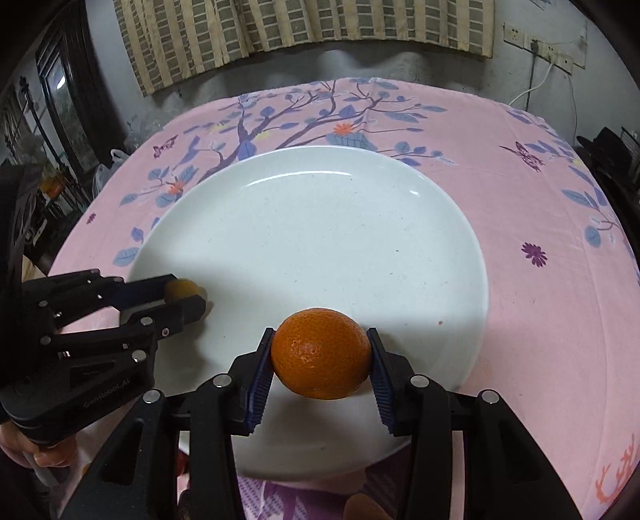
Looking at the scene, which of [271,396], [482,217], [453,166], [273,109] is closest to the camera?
[271,396]

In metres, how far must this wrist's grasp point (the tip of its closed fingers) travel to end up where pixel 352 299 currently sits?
0.037

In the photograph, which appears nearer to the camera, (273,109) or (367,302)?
(367,302)

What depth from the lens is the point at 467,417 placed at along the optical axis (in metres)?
0.060

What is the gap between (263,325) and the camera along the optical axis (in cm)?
15.3

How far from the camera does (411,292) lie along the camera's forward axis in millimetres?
150

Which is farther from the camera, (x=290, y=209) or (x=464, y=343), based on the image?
(x=290, y=209)

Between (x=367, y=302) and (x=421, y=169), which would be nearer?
(x=367, y=302)

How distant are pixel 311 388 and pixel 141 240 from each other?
259 mm

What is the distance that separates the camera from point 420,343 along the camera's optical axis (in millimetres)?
129

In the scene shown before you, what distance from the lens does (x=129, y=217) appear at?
25.7cm

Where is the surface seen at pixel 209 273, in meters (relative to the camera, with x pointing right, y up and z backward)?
(-0.089, 0.000, -0.182)

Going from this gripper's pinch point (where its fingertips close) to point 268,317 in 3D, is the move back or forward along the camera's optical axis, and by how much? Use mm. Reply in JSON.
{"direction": "forward", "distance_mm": 26}

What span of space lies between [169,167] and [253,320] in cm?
31.3

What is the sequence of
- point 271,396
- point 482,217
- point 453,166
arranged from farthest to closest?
1. point 453,166
2. point 482,217
3. point 271,396

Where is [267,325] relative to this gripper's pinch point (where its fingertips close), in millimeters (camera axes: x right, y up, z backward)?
(-36, 3, -23)

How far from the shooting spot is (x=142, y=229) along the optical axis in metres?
0.238

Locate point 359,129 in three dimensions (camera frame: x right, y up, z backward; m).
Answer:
(0.047, 0.180, -0.269)

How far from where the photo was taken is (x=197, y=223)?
0.671 ft

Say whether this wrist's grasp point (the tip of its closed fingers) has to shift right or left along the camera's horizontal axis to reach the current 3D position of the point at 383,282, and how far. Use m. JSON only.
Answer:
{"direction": "right", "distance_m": 0.039}

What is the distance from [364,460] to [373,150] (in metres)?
0.269

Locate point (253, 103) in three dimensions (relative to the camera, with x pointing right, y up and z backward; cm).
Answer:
(-13.3, 33.1, -38.7)

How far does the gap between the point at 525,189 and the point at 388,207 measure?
17.6cm

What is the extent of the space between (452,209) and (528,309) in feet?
0.303

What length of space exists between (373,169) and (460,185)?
9.1 cm

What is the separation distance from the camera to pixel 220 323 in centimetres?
15.6

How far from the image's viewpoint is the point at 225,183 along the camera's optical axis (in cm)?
21.4
